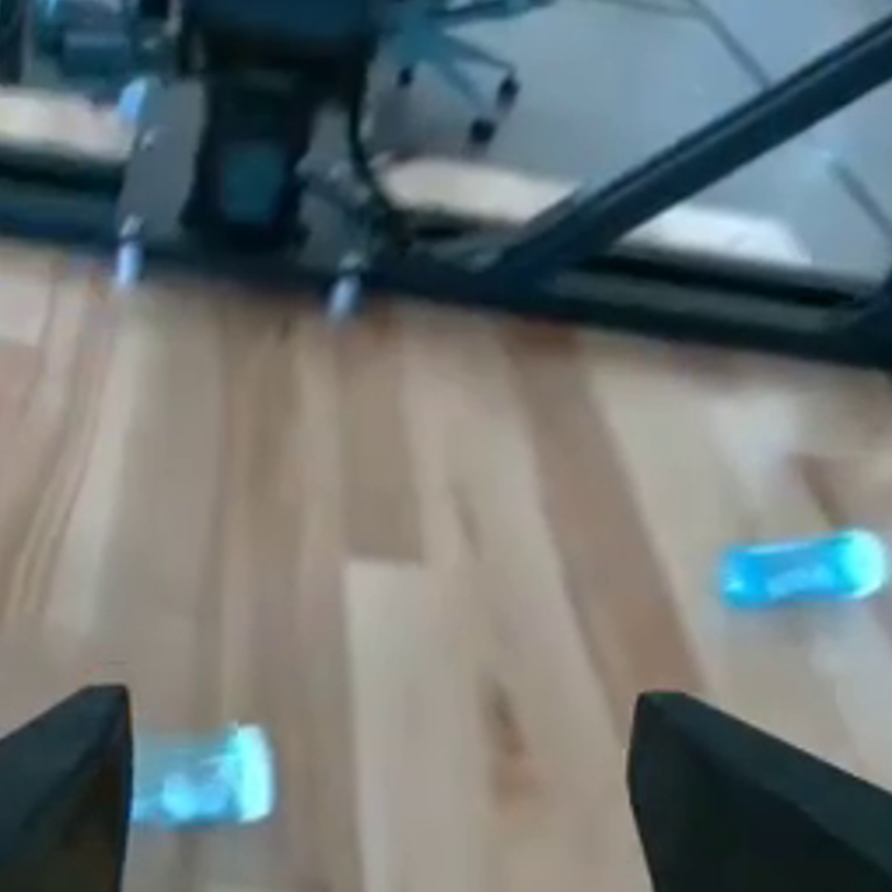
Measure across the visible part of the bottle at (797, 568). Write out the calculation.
Actual size ≈ 7.1 cm
Endpoints: (720, 575), (891, 561)
Size in the image = sqrt((891 - 720)^2 + (575 - 561)^2) = 172 px
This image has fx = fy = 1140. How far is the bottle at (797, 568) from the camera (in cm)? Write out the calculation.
Depth = focal length * actual size / size in the image = 1140 * 7.1 / 172 = 47.1 cm
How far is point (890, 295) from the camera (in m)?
0.599
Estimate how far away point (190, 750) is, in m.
0.330
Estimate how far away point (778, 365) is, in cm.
60.4
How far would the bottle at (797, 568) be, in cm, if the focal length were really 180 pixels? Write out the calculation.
Depth = focal length * actual size / size in the image = 180 * 7.1 / 172 = 7.4 cm
